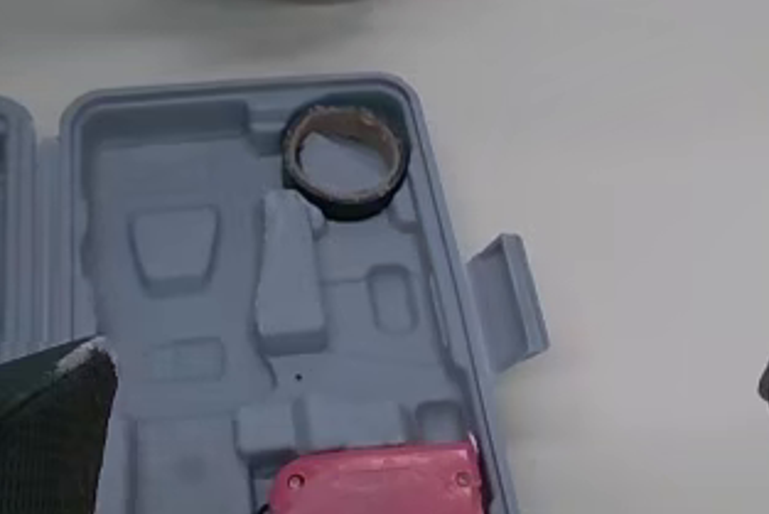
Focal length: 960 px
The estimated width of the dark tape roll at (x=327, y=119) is 4.1cm.
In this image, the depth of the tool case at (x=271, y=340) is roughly 28.3cm.
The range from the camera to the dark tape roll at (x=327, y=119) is 32.4cm.
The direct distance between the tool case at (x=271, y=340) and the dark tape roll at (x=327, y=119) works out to 8.5cm.
